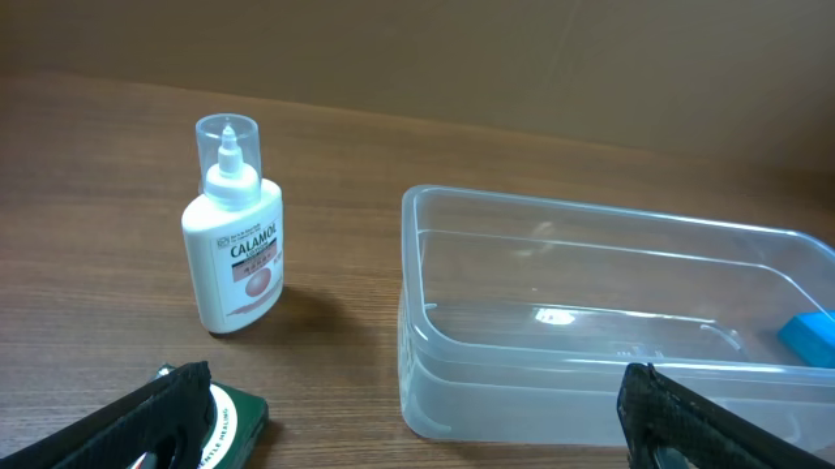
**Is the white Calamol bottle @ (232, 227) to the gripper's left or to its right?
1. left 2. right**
1.

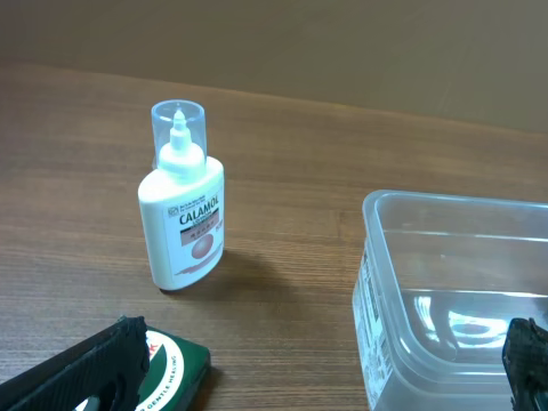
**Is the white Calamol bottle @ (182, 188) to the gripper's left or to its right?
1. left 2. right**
1.

